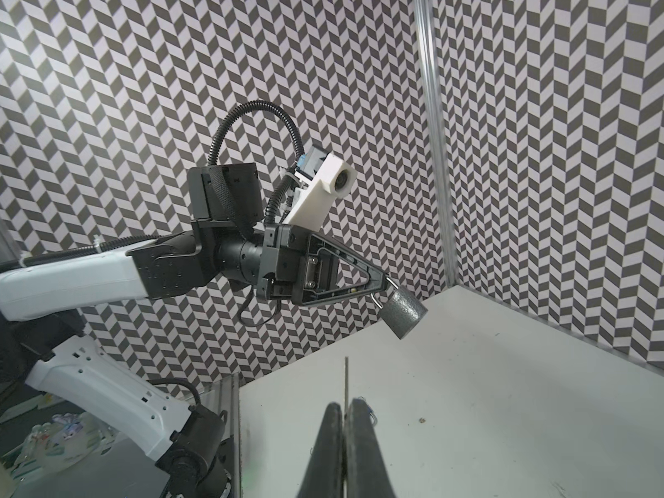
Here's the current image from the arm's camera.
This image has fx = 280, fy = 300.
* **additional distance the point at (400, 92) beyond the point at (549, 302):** 13.4 centimetres
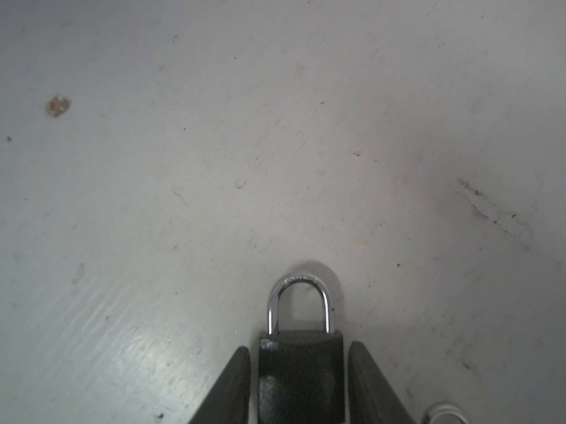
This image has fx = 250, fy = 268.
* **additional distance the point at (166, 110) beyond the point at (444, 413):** 3.2 centimetres
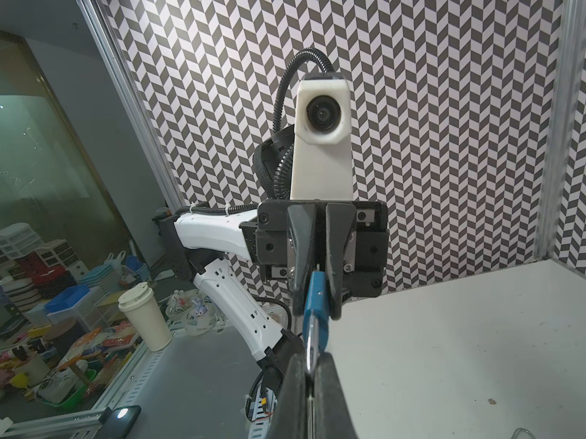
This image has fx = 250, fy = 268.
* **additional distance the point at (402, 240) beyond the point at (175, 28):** 14.3 centimetres
